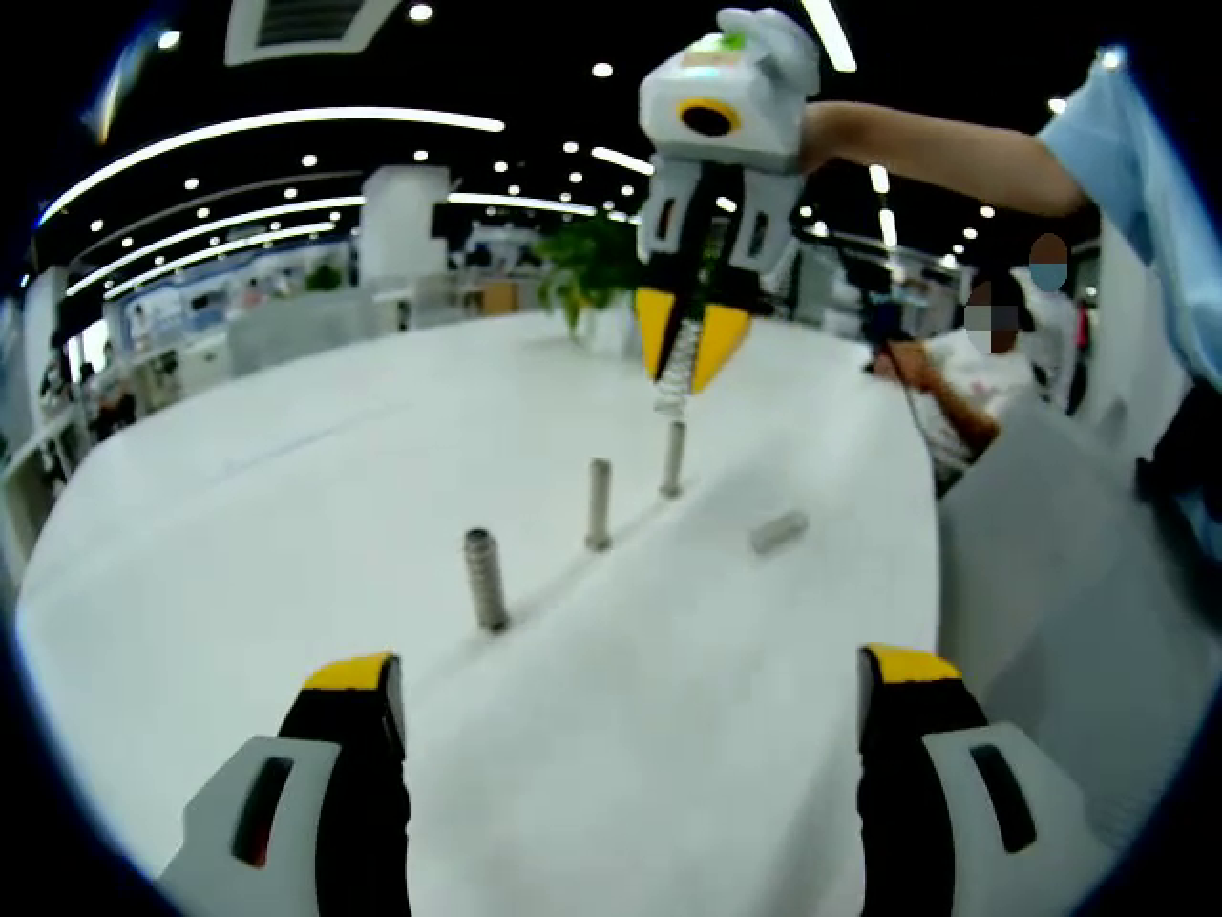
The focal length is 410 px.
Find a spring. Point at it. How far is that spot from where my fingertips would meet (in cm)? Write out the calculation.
Where the fingertips would meet: at (634, 657), depth ~ 11.6 cm
Spring: at (676, 377), depth ~ 20.8 cm
Forward = object depth - fingertip depth = 20.8 - 11.6 = 9.2 cm
Right of the fingertips ~ 2.5 cm
Down from the fingertips ~ -10.6 cm
Distance = sqrt(forward**2 + right**2 + down**2) = sqrt(9.2**2 + 2.5**2 + (-10.6)**2) = 14.3 cm
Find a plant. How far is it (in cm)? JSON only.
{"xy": [592, 253], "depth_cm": 62.5}
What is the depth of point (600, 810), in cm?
10.9
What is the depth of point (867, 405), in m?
0.60
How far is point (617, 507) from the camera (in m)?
0.29
